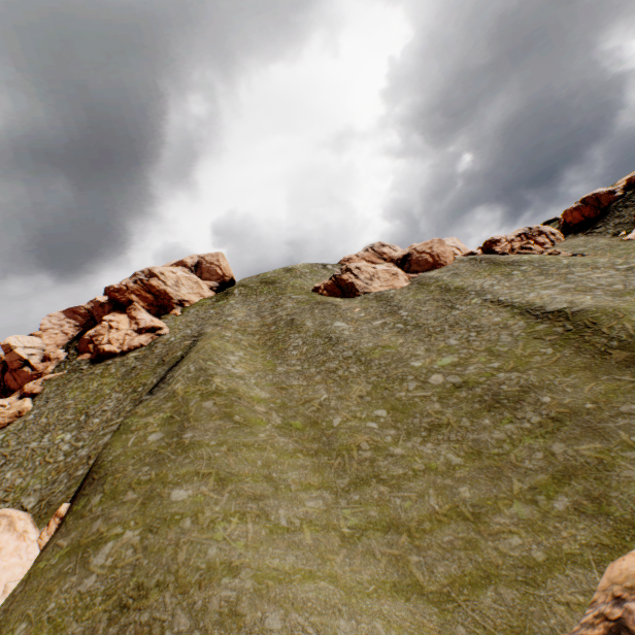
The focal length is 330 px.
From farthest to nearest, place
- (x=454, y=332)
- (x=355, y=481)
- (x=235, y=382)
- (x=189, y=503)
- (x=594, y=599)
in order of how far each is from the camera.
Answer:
(x=454, y=332) → (x=235, y=382) → (x=355, y=481) → (x=189, y=503) → (x=594, y=599)

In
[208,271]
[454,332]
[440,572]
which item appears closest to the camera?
[440,572]

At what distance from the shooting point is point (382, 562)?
14.5m

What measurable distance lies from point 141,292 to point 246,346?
34008 millimetres

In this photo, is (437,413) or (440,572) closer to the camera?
(440,572)

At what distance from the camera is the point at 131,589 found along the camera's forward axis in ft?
46.1

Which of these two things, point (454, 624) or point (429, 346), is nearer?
point (454, 624)

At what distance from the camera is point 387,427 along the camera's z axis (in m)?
24.0

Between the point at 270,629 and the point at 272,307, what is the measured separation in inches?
1931

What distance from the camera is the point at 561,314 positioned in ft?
91.4

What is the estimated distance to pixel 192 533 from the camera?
15.9 m

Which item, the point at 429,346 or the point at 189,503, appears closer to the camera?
the point at 189,503

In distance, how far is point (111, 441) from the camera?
2561 cm

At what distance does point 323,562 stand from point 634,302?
29804mm

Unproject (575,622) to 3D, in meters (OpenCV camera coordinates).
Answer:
(8.63, 10.17, 11.02)

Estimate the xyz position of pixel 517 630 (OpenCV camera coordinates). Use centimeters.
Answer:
(686, 1069, 1131)

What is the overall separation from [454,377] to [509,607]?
16140 mm

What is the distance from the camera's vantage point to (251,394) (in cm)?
2994

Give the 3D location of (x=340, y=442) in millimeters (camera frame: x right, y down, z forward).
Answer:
(1655, 8833, 23340)

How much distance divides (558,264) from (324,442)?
122 feet

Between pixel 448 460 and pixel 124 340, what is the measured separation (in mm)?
56031

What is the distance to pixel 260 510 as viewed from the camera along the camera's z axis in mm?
17322

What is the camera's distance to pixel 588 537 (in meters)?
13.4
